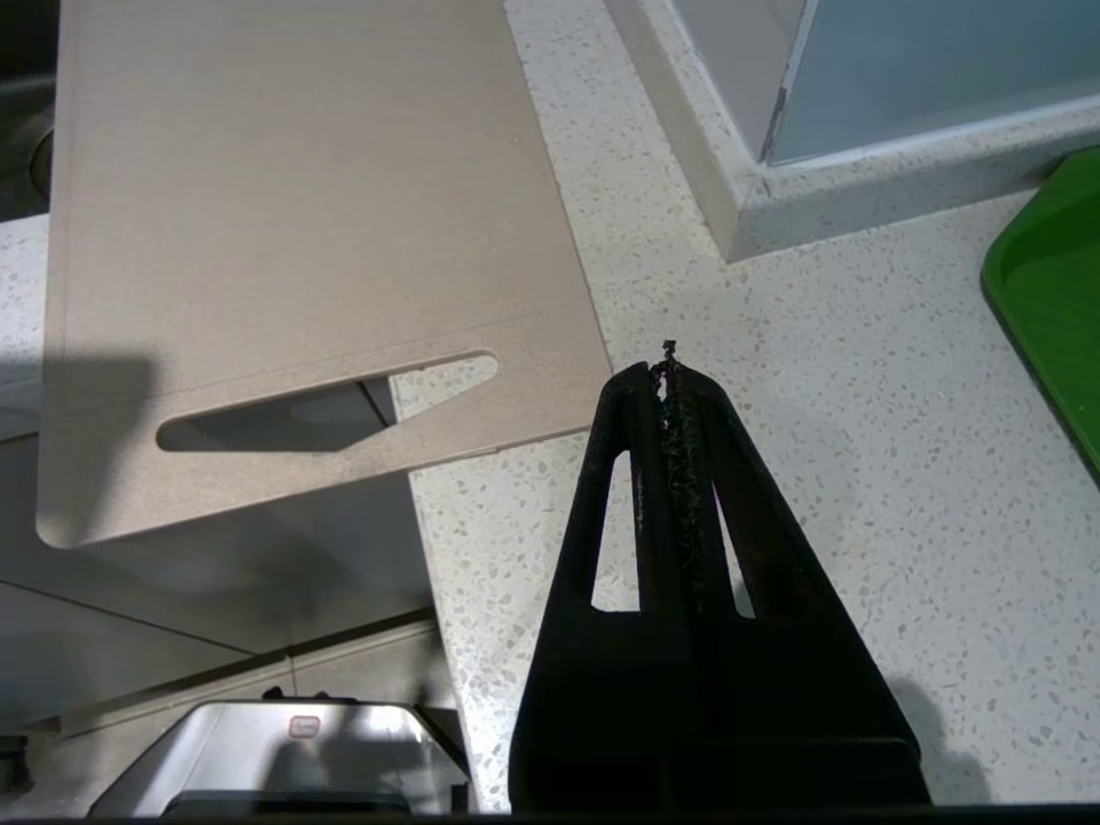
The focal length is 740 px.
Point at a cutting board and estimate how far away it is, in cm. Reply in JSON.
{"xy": [315, 238], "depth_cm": 33.5}
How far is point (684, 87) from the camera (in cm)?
34.5
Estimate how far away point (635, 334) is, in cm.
33.8
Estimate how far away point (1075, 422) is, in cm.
30.9
